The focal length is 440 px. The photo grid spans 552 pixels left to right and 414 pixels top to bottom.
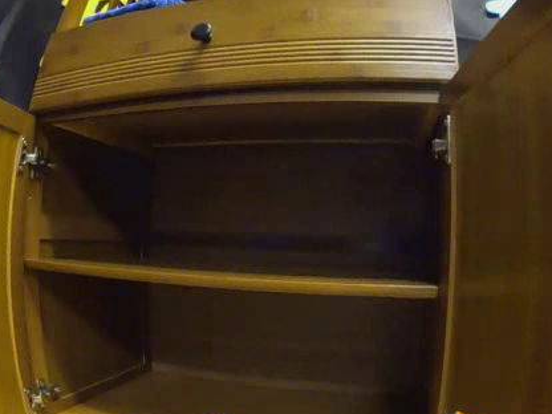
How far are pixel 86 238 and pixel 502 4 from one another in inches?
48.85

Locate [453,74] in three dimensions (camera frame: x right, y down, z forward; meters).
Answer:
(0.182, -0.162, 0.402)

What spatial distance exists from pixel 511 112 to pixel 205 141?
567 millimetres

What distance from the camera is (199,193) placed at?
34.43 inches

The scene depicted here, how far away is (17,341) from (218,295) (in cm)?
45.3

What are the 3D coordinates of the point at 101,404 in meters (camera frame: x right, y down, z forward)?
(-0.311, 0.370, 0.611)

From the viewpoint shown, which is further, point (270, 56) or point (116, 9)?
point (116, 9)

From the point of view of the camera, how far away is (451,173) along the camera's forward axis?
383 mm

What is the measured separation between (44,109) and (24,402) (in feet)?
1.512

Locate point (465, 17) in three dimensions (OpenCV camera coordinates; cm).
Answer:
(50.9, -61.9, 100.5)

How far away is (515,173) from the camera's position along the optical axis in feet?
0.808

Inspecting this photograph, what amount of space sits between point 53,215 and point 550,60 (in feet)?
2.101

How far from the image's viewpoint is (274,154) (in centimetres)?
85.1

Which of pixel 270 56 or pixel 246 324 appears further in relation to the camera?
pixel 246 324

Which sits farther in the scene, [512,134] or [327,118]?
[327,118]

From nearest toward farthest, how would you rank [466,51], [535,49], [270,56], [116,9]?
[535,49]
[270,56]
[116,9]
[466,51]

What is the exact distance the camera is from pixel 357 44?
0.433m

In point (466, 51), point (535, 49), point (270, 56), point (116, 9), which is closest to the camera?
point (535, 49)

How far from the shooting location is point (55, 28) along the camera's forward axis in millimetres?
1020

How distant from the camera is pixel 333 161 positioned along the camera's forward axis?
821 mm

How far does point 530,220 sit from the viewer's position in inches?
8.74

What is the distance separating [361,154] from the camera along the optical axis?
81.2cm

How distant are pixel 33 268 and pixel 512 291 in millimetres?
577
